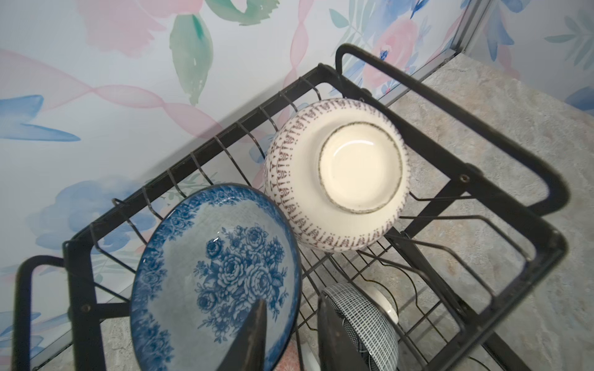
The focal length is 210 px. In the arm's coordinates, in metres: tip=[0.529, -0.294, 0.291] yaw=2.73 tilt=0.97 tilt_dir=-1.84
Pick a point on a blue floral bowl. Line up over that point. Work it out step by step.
Blue floral bowl: pixel (219, 259)
Where the gripper would land: (298, 306)
Offset right in the picture ≈ -0.061 m
Offset up in the picture ≈ 0.028 m
Picture right, in the arm's axes = (cos(yaw), sin(yaw)) = (cos(2.73), sin(2.73)) = (-0.916, 0.400)
Picture up, in the arm's axes = (-sin(yaw), cos(yaw)) = (-0.400, -0.916)
Move = offset right × picture right + offset up × picture up = -0.061 × (-0.916, 0.400) + 0.028 × (-0.400, -0.916) = (0.045, -0.050) m
Goal = tip + move = (0.529, -0.294) + (0.045, -0.050) = (0.574, -0.344) m
Distance to move = √(0.045² + (-0.050)²) = 0.067 m
Lined up before moving (within 0.02 m)? 0.067 ≥ 0.02, so no
